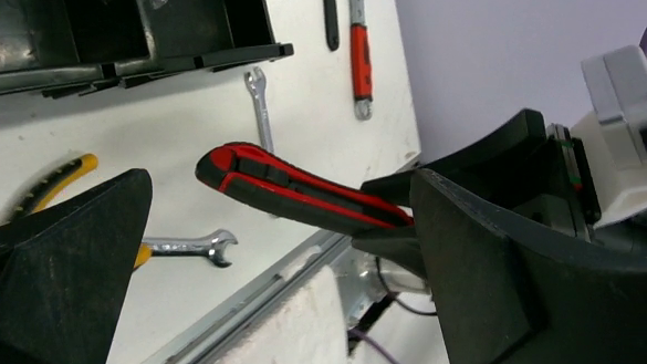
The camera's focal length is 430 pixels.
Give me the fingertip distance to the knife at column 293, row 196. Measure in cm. Close to 11.3 centimetres.
